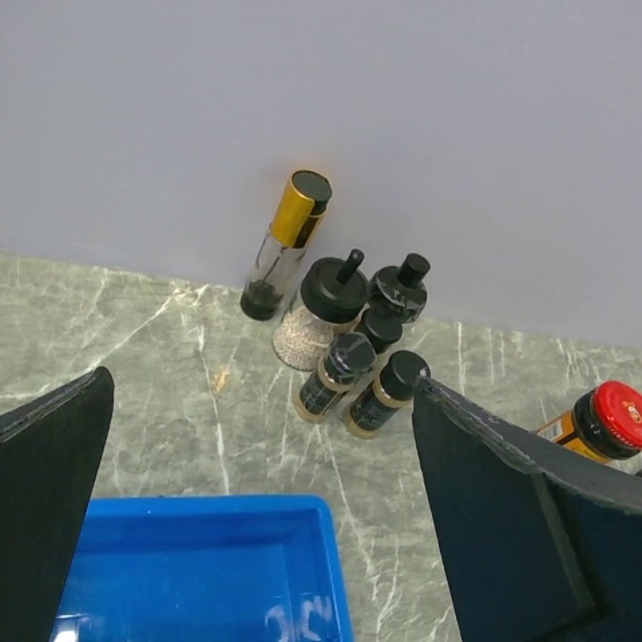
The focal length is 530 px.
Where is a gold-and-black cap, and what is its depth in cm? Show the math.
Position in the image: (305, 197)
Edge pixels: (286, 246), (315, 173)
Apparent size = √((315 - 286)² + (246 - 173)²) = 79 px
Real size ≈ 7.1 cm
Depth = focal length × real size / apparent size = 530 × 7.1 / 79 = 47.6 cm
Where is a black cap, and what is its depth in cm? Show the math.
Position in the image: (335, 288)
Edge pixels: (326, 257), (345, 321)
Apparent size = √((345 - 326)² + (321 - 257)²) = 67 px
Real size ≈ 6.4 cm
Depth = focal length × real size / apparent size = 530 × 6.4 / 67 = 50.6 cm
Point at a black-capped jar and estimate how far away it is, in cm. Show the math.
Position in the image: (392, 388)
Edge pixels: (371, 382), (401, 407)
Apparent size = √((401 - 371)² + (407 - 382)²) = 39 px
Real size ≈ 3.4 cm
Depth = focal length × real size / apparent size = 530 × 3.4 / 39 = 46.2 cm
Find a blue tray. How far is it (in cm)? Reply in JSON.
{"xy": [174, 569], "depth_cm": 39.5}
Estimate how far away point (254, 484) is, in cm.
46.0
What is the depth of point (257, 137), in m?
0.442
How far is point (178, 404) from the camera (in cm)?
48.2
